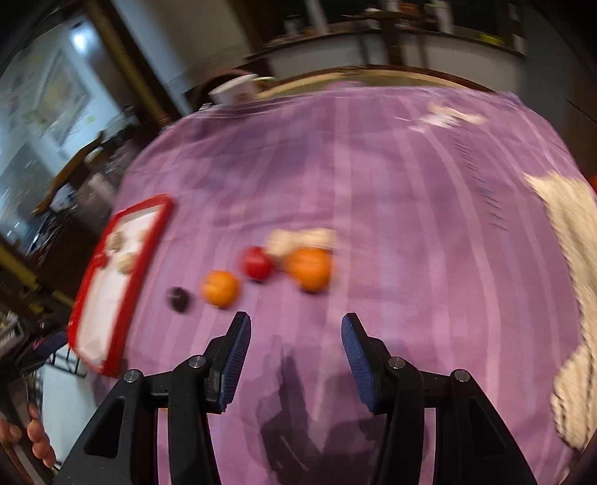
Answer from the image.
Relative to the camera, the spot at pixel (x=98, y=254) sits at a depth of 13in.
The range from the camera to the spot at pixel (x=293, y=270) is 7in.
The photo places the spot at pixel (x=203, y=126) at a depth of 18in.
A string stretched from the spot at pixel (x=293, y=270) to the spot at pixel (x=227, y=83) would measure 20in.
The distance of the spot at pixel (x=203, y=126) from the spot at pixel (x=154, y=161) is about 6in.
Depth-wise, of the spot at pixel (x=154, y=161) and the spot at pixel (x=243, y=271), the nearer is the spot at pixel (x=243, y=271).
